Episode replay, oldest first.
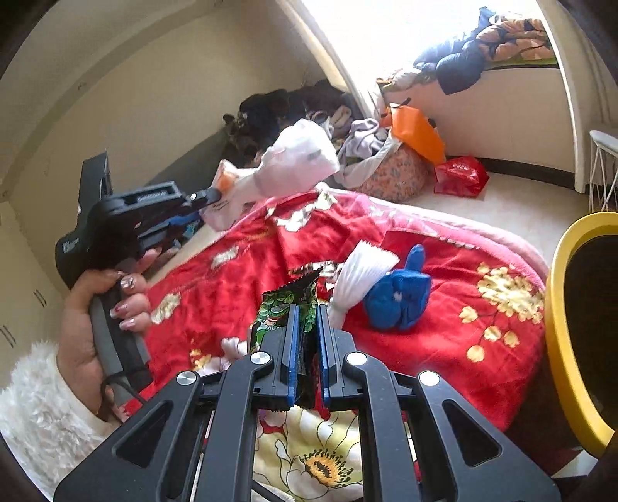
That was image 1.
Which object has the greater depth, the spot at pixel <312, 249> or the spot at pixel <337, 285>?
The spot at pixel <312, 249>

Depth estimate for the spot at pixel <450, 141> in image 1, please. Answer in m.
1.25 meters

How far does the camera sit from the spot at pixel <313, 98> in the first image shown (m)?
1.58 meters

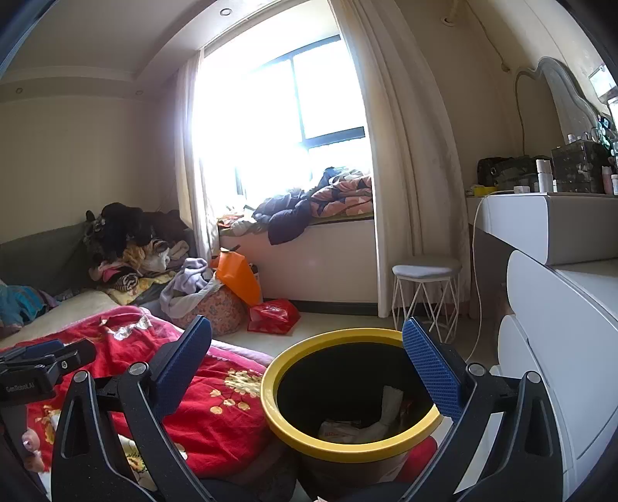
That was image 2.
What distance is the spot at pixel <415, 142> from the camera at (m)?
1.09 meters

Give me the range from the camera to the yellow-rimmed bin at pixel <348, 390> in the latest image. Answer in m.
0.40 meters

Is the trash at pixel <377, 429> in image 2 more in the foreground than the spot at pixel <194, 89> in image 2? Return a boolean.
True

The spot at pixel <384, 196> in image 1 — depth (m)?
1.41 meters

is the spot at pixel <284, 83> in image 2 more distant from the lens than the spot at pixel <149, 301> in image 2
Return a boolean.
True

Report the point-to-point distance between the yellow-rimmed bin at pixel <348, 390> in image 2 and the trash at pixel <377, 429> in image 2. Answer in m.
0.10 meters

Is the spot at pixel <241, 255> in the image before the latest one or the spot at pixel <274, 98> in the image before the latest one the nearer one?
The spot at pixel <241, 255> in the image before the latest one

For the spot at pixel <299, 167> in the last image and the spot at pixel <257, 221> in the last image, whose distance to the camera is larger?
The spot at pixel <299, 167> in the last image

